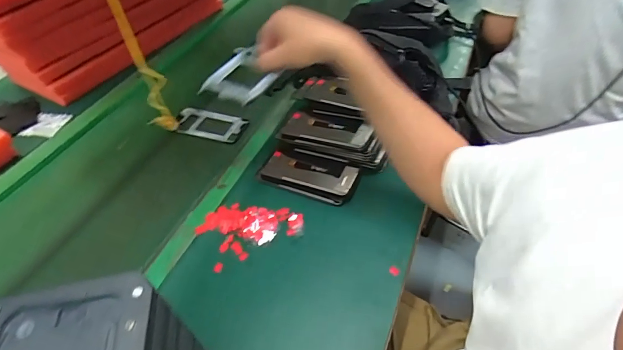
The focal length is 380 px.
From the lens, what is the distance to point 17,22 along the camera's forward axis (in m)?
0.709

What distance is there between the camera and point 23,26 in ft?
2.367

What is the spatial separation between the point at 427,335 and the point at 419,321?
27mm

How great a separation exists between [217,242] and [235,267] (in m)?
0.052

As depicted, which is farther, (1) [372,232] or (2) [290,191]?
(2) [290,191]

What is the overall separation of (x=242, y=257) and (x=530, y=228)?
0.383 metres

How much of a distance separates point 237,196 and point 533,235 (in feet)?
1.449

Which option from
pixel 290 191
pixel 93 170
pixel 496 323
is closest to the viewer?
pixel 496 323

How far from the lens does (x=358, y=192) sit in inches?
23.33

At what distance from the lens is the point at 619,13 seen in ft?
2.509

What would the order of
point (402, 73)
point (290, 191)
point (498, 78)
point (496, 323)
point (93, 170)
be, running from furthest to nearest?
point (498, 78) > point (93, 170) > point (402, 73) > point (290, 191) > point (496, 323)

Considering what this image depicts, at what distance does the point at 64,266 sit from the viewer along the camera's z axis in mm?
691

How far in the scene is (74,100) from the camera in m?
0.869

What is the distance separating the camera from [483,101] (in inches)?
40.44

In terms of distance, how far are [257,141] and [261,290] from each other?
30.9cm

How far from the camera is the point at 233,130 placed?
768mm

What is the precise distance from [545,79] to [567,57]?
2.35 inches

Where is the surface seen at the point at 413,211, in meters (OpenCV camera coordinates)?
(0.152, 0.055, 0.564)

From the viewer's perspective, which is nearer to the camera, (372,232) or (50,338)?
(50,338)

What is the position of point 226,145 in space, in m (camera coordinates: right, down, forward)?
(-0.167, -0.057, 0.742)

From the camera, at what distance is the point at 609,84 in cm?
84.4

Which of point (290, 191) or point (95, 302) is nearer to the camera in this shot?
point (95, 302)

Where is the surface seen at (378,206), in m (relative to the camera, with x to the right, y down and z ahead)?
(0.102, 0.049, 0.580)
